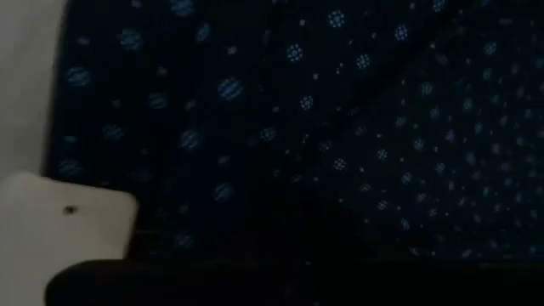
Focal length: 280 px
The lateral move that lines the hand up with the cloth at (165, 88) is 0.049 m to the left.
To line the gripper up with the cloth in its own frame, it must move 0.044 m up.
